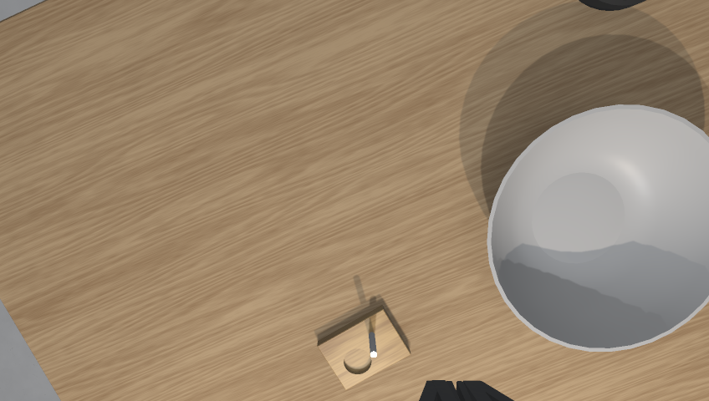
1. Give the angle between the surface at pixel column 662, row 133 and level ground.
60°
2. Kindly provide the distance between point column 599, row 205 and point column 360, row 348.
23.5 centimeters
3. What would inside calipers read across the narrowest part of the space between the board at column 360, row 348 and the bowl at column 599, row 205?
9.9 centimeters
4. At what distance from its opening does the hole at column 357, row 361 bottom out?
0.4 centimeters
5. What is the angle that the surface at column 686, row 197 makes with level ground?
52°
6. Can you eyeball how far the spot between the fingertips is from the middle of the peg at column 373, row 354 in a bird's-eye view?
12.4 centimeters
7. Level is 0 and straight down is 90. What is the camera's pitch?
80°
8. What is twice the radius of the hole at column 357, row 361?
2.4 centimeters
